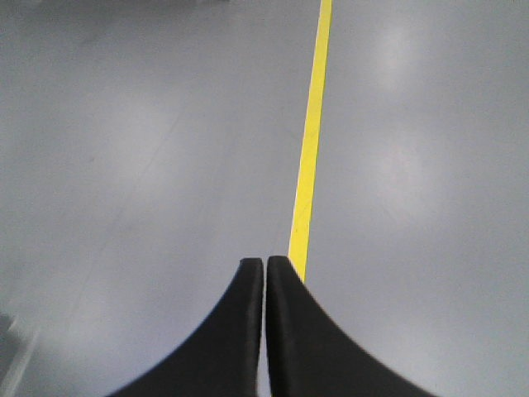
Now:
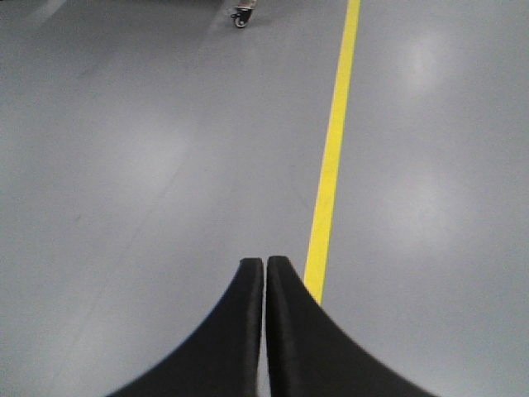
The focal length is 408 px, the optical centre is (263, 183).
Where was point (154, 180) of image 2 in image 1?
[158, 125]
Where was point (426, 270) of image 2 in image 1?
[400, 181]
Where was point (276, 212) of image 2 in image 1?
[269, 144]
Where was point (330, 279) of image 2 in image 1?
[319, 192]
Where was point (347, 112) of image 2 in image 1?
[327, 63]
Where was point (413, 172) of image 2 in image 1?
[387, 107]
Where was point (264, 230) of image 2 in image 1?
[260, 159]
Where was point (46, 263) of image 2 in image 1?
[69, 195]
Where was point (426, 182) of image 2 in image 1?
[398, 114]
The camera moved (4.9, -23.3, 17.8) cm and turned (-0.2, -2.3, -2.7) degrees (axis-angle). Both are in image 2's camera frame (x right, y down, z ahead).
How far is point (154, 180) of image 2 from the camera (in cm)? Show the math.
Same point in image 1: (158, 125)
Lens distortion: small
Without the rotation = (158, 125) rotated by (0.2, 2.3, 2.7) degrees = (178, 120)
Shift in y = 120 - 180 = -60 px
Pixels from centre = 120 - 183 = -63 px
Depth = (focal length · move down - pixels from centre · move ahead) / shift = (408 · (-23.3) - (-63) · 17.8) / (-60) = (-9506.4 - (-1121.4)) / (-60) = -8385 / (-60) = 139.8 cm
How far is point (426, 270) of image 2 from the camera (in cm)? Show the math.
Same point in image 1: (400, 181)
Lens distortion: small
Without the rotation = (400, 181) rotated by (0.2, 2.3, 2.7) degrees = (418, 186)
Shift in y = 186 - 270 = -84 px
Pixels from centre = 186 - 183 = 3 px
Depth = (focal length · move down - pixels from centre · move ahead) / shift = (408 · (-23.3) - 3 · 17.8) / (-84) = (-9506.4 - 53.4) / (-84) = -9559.8 / (-84) = 113.8 cm
